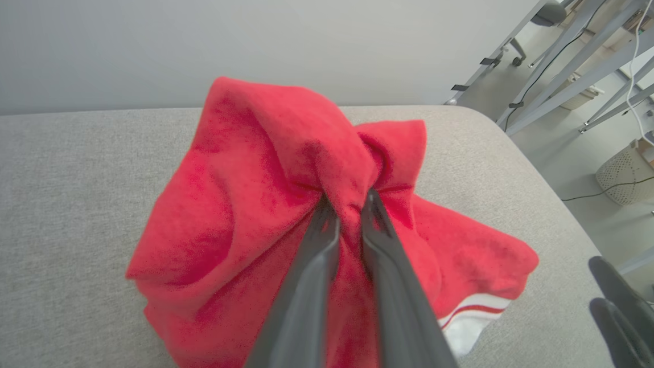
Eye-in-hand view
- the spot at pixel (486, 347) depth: 279 mm
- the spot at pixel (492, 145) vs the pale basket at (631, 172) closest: the spot at pixel (492, 145)
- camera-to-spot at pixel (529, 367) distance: 292 mm
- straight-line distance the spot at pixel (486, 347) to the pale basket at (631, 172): 2167 mm
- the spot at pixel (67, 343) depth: 168 mm
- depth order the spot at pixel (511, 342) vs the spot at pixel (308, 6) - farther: the spot at pixel (308, 6)
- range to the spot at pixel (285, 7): 419 mm
